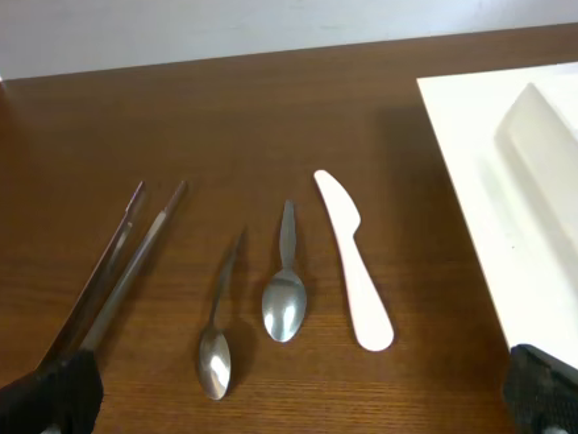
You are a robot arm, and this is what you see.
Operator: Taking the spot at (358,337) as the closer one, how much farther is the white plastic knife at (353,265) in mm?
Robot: 40 millimetres
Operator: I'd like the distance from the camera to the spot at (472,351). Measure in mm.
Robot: 238 millimetres
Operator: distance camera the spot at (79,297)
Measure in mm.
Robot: 316 millimetres
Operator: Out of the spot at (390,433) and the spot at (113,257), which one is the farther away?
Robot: the spot at (113,257)
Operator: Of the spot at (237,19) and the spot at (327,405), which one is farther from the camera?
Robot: the spot at (237,19)
